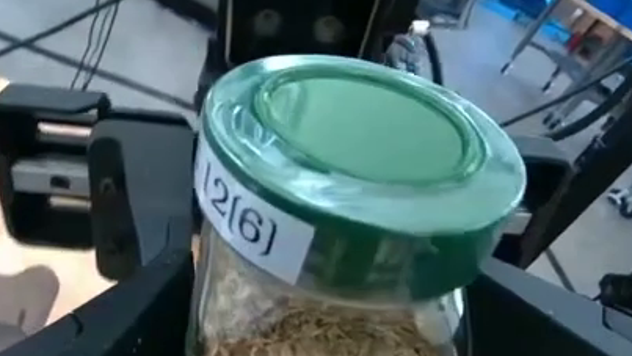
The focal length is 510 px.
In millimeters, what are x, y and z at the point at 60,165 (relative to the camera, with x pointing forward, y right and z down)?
(155, -82, -4)

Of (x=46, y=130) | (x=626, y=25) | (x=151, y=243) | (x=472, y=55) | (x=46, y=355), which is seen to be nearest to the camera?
(x=46, y=355)

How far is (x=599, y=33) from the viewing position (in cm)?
467.4

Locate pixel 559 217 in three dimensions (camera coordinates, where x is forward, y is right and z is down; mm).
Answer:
(626, 283, 46)

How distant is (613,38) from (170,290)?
511.6 centimetres

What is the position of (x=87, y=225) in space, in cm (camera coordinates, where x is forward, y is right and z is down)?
(17.2, -8.1, 1.7)

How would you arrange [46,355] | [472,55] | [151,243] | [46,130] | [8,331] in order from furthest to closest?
[472,55] → [8,331] → [46,130] → [151,243] → [46,355]

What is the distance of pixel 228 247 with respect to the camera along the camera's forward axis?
7.1 cm

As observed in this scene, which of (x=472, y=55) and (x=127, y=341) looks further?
(x=472, y=55)

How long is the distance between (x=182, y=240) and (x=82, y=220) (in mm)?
65

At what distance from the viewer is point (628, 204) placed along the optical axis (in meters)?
3.69

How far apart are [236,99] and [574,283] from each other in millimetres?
2963

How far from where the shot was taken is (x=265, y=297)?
0.234 ft

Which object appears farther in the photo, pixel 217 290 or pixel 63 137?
pixel 63 137

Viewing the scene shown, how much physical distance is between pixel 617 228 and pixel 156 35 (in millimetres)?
3163

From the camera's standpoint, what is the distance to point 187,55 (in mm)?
2791

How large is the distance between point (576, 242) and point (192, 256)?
3.33 meters

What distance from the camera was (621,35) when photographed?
13.778 ft

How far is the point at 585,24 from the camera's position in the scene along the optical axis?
189.64 inches

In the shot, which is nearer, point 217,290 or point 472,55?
point 217,290

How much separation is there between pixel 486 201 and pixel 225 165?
3.4 centimetres

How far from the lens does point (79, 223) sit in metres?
0.17

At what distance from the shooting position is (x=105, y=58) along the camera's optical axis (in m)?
2.39
